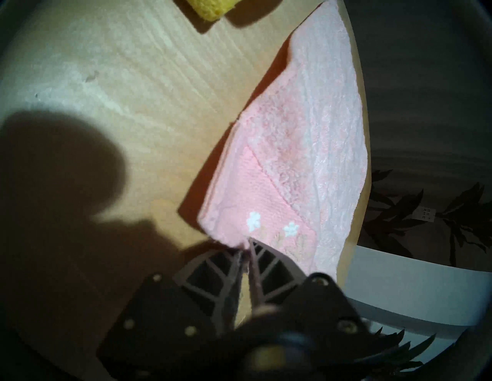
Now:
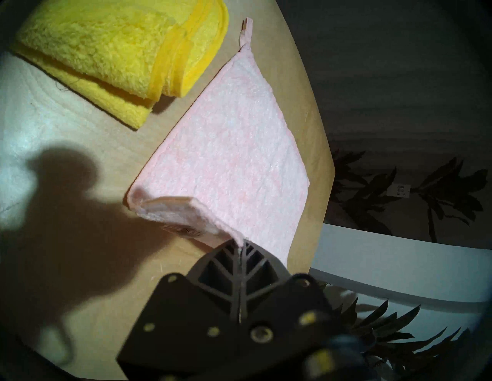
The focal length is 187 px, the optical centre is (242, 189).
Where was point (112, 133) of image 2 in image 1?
[163, 22]
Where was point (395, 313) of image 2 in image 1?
[409, 343]
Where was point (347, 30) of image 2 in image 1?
[386, 42]
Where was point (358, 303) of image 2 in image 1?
[371, 332]
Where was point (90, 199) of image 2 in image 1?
[87, 129]
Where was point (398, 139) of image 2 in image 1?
[426, 160]
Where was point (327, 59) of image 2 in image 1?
[363, 70]
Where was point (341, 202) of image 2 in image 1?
[363, 223]
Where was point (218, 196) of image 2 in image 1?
[290, 184]
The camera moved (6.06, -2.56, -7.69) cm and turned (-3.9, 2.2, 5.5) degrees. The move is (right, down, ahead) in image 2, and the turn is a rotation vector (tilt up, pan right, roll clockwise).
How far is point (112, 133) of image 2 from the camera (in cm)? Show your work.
Match in image 1: (163, 22)
Lens distortion: too large to triangulate
Depth ≈ 13.5 cm
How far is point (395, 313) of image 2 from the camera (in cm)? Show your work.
Match in image 1: (409, 343)
Lens distortion: too large to triangulate
Depth ≈ 84.5 cm
